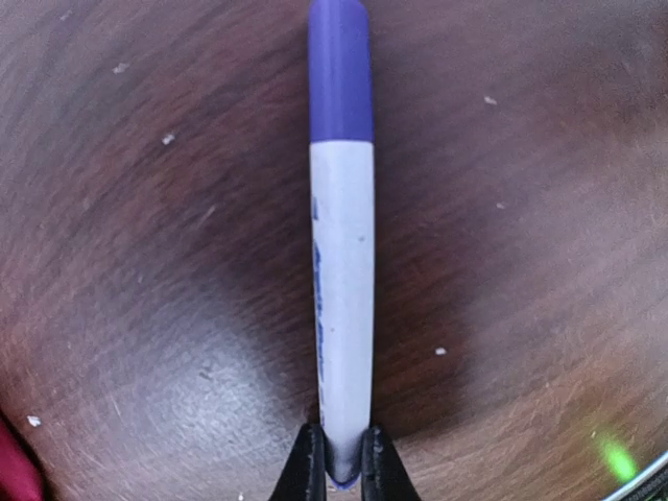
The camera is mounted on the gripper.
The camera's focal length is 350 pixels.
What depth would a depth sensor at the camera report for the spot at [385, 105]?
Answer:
72 mm.
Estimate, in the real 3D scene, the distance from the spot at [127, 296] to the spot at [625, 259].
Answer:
142 mm.
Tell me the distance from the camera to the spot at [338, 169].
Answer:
67 mm.
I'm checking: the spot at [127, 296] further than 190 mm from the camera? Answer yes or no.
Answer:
No.
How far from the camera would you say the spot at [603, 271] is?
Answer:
82 mm.
